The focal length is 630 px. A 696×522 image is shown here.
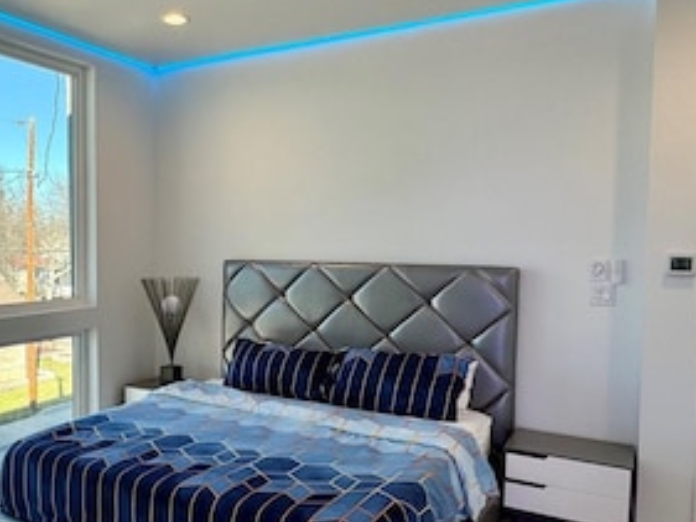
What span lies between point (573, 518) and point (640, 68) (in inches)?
98.1

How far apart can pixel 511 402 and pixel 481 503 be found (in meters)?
0.91

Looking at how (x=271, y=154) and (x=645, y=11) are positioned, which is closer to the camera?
(x=645, y=11)

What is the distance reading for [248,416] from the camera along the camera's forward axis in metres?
3.47

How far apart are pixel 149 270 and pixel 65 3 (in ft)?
7.36

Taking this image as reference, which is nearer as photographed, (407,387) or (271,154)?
(407,387)

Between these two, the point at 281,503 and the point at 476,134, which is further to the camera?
the point at 476,134

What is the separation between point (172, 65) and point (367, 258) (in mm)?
2326

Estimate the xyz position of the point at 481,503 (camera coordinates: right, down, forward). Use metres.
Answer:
(0.62, 1.21, 3.20)

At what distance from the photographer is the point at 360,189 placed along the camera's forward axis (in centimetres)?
447

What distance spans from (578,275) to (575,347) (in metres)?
0.42

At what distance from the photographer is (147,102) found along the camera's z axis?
5065 mm

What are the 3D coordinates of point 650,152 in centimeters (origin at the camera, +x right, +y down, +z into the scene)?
(153, -56, 361)

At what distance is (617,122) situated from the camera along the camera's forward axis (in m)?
3.87

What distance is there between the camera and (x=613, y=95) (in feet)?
12.7

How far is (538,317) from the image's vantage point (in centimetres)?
402

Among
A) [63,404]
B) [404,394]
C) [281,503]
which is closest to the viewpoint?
[281,503]

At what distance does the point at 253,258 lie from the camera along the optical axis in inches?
189

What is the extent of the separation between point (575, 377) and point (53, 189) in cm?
371

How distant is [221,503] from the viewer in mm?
2295

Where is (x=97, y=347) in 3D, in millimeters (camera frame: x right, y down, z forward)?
(-1957, 674, 4557)

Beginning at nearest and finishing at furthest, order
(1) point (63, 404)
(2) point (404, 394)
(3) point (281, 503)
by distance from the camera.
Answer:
(3) point (281, 503) → (2) point (404, 394) → (1) point (63, 404)

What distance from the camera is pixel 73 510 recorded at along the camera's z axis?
2507 mm
